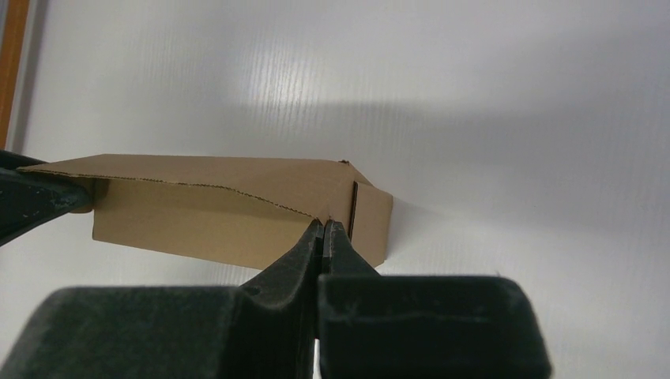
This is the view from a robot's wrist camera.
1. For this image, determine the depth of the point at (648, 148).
204mm
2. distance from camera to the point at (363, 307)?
33mm
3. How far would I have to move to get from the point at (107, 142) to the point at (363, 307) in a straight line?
401mm
